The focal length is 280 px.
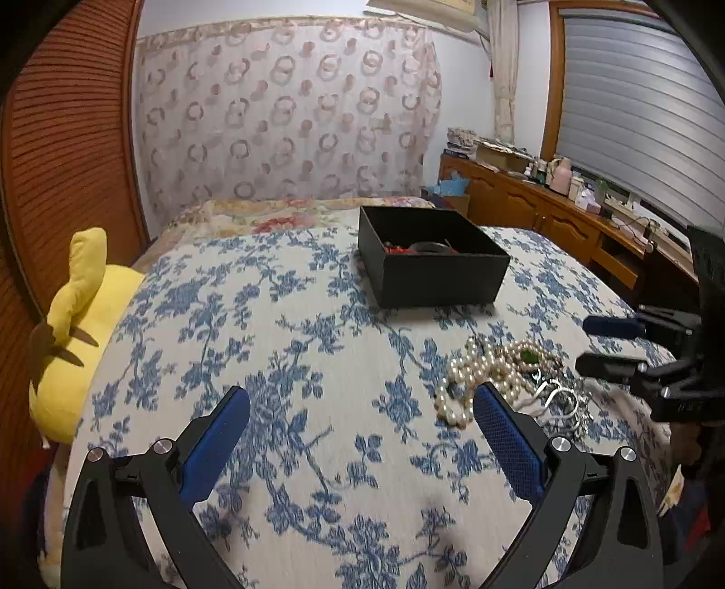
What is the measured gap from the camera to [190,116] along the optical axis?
131.9 cm

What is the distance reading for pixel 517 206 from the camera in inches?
56.66

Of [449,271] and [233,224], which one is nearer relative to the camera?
[449,271]

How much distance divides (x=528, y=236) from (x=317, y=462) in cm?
52.7

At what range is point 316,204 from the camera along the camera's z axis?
4.269ft

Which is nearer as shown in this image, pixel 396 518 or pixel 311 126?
pixel 396 518

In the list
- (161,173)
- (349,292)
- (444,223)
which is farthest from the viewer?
(161,173)

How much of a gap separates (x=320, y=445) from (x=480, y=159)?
2110mm

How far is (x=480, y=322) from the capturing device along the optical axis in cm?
24.8

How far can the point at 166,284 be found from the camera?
0.266 m

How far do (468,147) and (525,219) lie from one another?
845 millimetres

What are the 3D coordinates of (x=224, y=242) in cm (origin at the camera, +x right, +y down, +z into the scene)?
(-19.4, -9.3, 35.0)

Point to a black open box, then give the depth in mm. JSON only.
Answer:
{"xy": [431, 267], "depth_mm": 231}

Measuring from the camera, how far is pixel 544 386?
0.182m

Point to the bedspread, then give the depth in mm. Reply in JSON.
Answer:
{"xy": [272, 340], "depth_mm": 215}

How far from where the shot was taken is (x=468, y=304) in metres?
0.269

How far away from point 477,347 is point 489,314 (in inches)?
2.29

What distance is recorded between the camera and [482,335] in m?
0.235

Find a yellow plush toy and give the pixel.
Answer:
[77, 335]

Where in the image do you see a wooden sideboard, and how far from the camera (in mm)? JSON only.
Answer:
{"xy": [544, 218], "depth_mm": 1268}

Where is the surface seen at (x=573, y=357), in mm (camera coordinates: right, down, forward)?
(207, 48, 213)
